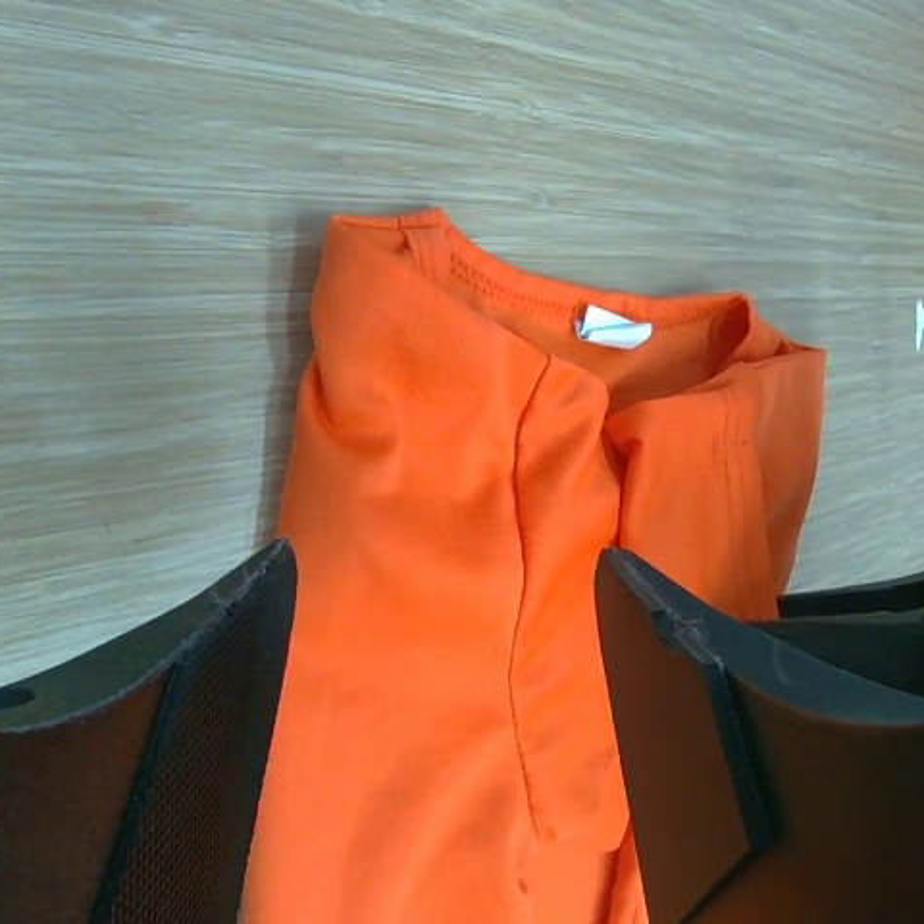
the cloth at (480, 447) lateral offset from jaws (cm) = right 0.8
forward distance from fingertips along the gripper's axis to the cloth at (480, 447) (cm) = 7.9
